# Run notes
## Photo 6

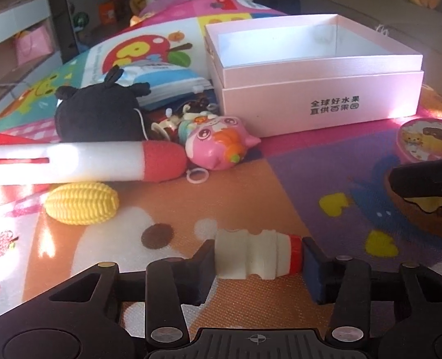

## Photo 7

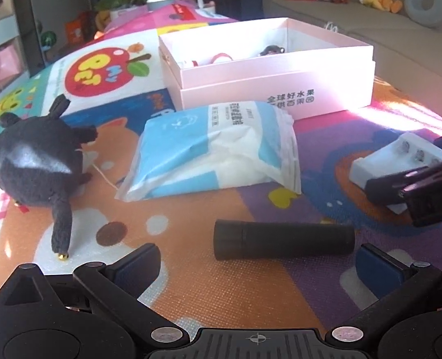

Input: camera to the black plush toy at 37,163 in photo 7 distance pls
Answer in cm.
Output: The camera is separated from the black plush toy at 37,163 in photo 7 by 19.1 cm.
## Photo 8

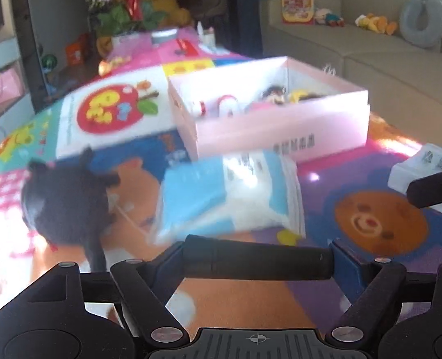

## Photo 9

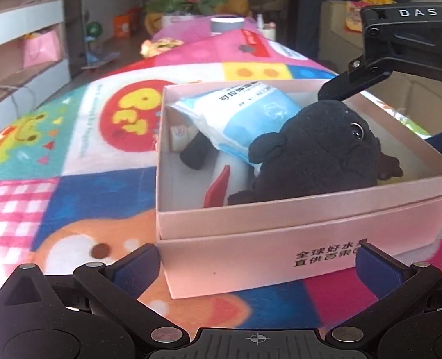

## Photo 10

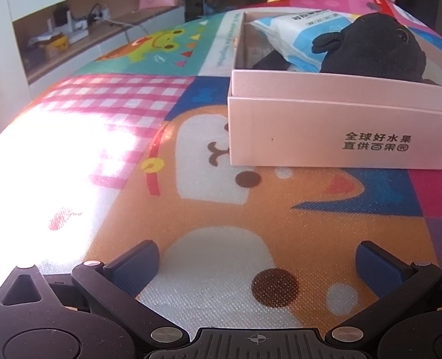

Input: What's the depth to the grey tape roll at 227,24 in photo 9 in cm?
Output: The distance from the camera to the grey tape roll at 227,24 in photo 9 is 51.6 cm.
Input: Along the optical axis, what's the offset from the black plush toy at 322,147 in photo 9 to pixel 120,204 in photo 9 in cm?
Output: Pixel 120,204 in photo 9 is farther from the camera than the black plush toy at 322,147 in photo 9 by 8.8 cm.
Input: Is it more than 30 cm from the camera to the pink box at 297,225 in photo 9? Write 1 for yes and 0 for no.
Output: 0
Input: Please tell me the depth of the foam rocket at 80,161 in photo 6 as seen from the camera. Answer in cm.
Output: The foam rocket at 80,161 in photo 6 has a depth from the camera of 19.9 cm.
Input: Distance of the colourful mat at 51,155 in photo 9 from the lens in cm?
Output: From where the picture was taken, the colourful mat at 51,155 in photo 9 is about 30.8 cm away.
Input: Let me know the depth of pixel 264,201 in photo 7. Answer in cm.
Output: From where the picture was taken, pixel 264,201 in photo 7 is about 20.3 cm away.
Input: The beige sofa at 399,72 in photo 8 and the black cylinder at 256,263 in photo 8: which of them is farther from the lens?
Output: Of the beige sofa at 399,72 in photo 8 and the black cylinder at 256,263 in photo 8, the camera is farther from the beige sofa.
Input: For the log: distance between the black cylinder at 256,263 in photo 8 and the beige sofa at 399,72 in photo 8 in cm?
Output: The black cylinder at 256,263 in photo 8 and the beige sofa at 399,72 in photo 8 sit about 107.3 cm from each other.
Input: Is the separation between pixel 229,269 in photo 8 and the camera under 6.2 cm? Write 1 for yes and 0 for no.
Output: 0
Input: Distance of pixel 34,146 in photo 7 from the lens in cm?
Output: Along the camera's viewing axis, pixel 34,146 in photo 7 is 19.1 cm out.
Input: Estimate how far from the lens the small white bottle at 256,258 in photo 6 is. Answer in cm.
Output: From the lens, the small white bottle at 256,258 in photo 6 is about 13.2 cm away.
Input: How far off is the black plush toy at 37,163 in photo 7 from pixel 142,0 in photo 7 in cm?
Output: The segment joining pixel 142,0 in photo 7 and the black plush toy at 37,163 in photo 7 has a length of 138.0 cm.
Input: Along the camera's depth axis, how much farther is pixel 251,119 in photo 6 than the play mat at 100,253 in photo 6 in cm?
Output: With the play mat at 100,253 in photo 6 set to zero depth, pixel 251,119 in photo 6 sits at 5.9 cm.
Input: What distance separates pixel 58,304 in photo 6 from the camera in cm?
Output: From where the picture was taken, pixel 58,304 in photo 6 is about 7.0 cm away.
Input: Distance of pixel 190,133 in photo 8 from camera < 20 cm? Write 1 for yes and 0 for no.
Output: 0
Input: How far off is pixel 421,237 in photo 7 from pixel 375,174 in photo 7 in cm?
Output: Measured point to point, pixel 375,174 in photo 7 and pixel 421,237 in photo 7 are 5.5 cm apart.
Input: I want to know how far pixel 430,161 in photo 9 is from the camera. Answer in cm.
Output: From the lens, pixel 430,161 in photo 9 is about 18.5 cm away.
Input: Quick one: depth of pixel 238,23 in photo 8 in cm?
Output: The camera is separated from pixel 238,23 in photo 8 by 227.3 cm.
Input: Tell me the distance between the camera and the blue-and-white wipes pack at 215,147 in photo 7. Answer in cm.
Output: The depth of the blue-and-white wipes pack at 215,147 in photo 7 is 19.2 cm.
